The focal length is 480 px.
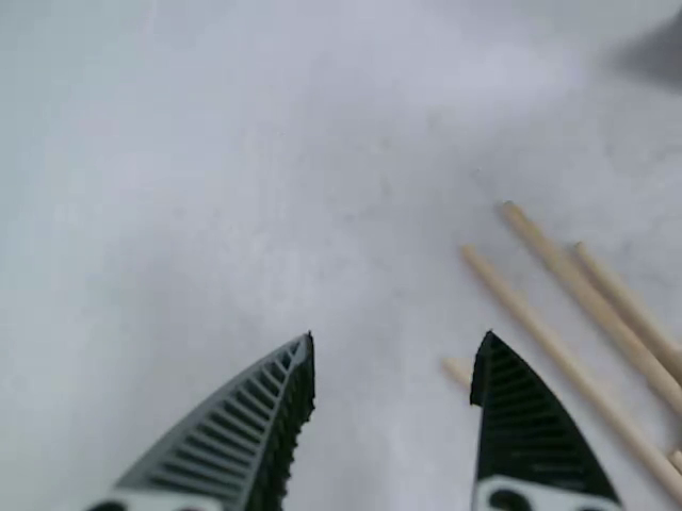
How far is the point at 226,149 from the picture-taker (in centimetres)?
23.5

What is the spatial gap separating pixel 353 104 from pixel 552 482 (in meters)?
0.188

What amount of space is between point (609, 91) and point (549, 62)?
2.9cm

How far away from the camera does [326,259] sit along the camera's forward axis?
0.201m

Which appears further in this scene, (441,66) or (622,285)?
(441,66)

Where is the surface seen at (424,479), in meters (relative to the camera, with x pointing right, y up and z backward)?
(0.027, -0.075, -0.162)

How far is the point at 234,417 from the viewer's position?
0.096m

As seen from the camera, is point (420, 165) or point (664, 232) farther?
point (420, 165)

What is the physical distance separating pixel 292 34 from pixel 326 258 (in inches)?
5.19

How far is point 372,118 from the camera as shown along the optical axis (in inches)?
8.79

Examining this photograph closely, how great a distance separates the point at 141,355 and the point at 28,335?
60 millimetres

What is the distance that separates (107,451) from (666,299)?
0.215 m

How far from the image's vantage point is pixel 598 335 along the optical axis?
16.7 cm

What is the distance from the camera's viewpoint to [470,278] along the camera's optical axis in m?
0.184

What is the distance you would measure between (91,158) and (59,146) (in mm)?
25

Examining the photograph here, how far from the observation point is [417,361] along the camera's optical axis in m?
0.177

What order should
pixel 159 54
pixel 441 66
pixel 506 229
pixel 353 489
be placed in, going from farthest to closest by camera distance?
pixel 159 54 > pixel 441 66 > pixel 506 229 > pixel 353 489

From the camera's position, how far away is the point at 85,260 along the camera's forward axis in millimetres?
228

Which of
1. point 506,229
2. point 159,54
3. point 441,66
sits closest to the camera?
point 506,229

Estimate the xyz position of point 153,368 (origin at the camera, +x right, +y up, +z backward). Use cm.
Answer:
(-7.8, -4.6, -19.9)

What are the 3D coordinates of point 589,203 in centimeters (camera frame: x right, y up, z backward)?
(9.5, 2.0, -18.5)

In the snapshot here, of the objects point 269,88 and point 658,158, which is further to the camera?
point 269,88

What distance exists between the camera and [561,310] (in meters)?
0.173
